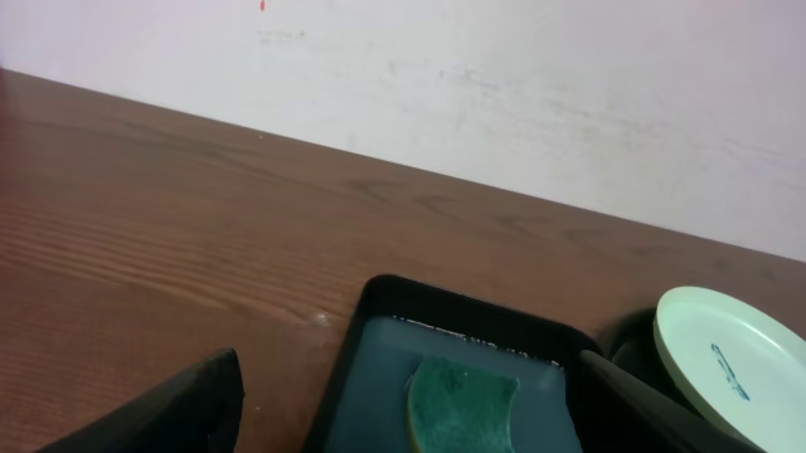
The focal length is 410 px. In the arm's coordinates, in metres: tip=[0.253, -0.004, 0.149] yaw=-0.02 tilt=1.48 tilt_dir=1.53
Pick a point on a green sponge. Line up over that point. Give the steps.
Green sponge: at (460, 395)
Where the gripper would land: below the picture
Gap right in the picture ≈ 0.069 m
Gap up in the picture ≈ 0.102 m
Picture right, in the arm's axes = (cos(yaw), sin(yaw)) = (cos(-0.02), sin(-0.02)) = (1.000, -0.020)
Picture up, in the arm's axes = (-sin(yaw), cos(yaw)) = (0.020, 1.000)
Move = gap right × picture right + gap up × picture up = 0.069 × (1.000, -0.020) + 0.102 × (0.020, 1.000) = (0.071, 0.101) m
Target = tip + move = (0.253, -0.004) + (0.071, 0.101) = (0.324, 0.097) m
Distance to move = √(0.071² + 0.101²) = 0.123 m
Already lined up (within 0.02 m)? 0.123 ≥ 0.02, so no
